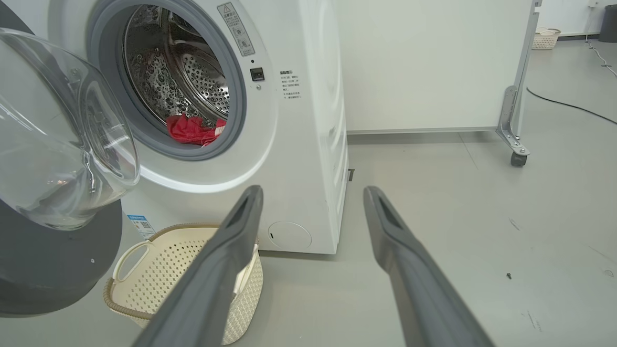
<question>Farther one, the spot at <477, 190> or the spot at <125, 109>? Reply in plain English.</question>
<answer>Farther: the spot at <477, 190></answer>
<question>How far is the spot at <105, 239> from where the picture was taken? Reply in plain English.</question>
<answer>Close to 39.4 cm.</answer>
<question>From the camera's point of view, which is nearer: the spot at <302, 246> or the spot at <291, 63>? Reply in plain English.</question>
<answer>That's the spot at <291, 63>.</answer>
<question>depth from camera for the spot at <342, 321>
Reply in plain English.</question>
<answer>Its depth is about 50.3 cm.</answer>
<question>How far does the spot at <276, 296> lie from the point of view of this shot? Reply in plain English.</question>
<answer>Around 57.7 cm.</answer>
